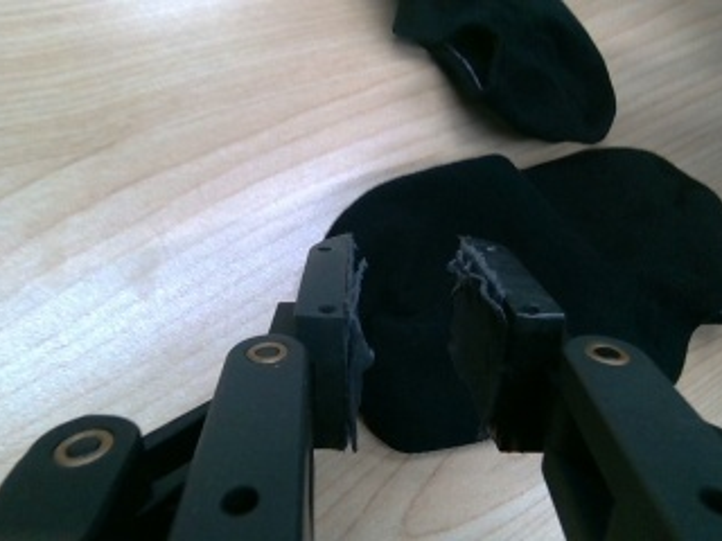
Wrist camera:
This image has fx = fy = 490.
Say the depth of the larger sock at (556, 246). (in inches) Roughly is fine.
Around 6 in.
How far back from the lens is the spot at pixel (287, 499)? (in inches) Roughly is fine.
About 2 in from the camera.
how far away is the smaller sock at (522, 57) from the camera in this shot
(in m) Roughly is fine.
0.18 m or so.
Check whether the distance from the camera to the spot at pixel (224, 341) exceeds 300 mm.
No
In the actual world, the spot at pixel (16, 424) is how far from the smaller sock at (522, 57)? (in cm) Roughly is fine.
Estimated: 19 cm.
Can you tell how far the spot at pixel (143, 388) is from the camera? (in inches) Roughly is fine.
It's about 5 in away.
